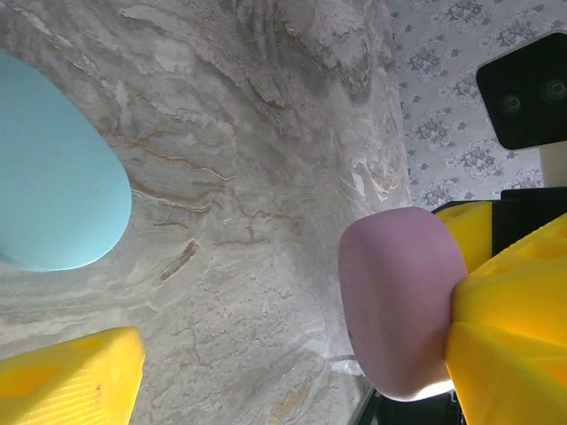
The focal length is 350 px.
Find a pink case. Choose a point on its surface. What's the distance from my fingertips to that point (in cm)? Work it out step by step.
Where the fingertips would meet: at (292, 343), depth ≈ 9.3 cm
Pink case: at (403, 301), depth ≈ 9.2 cm
Ahead = object depth - fingertip depth = 9.2 - 9.3 = -0.1 cm
Right of the fingertips ≈ 2.9 cm
Down from the fingertips ≈ -1.2 cm
Distance = √(ahead² + right² + down²) = √((-0.1)² + 2.9² + (-1.2)²) = 3.1 cm
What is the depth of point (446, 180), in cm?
57.8
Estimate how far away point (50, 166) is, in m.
0.087
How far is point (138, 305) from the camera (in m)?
0.134
